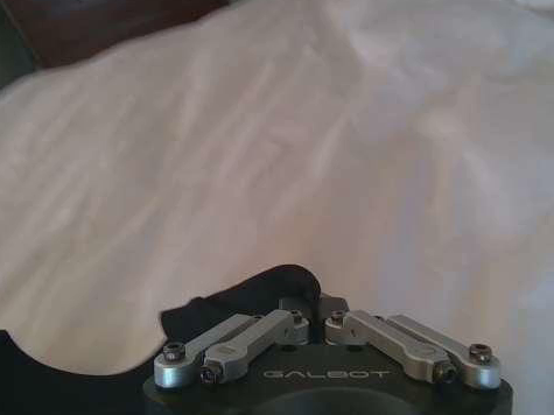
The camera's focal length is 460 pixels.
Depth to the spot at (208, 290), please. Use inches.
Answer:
13.9
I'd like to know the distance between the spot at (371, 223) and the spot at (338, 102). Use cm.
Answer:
21.9
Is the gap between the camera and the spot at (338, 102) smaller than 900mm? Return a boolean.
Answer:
true
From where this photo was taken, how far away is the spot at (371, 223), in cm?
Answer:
35.6
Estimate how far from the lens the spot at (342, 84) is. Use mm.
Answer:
564
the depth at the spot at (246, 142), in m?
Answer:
0.528
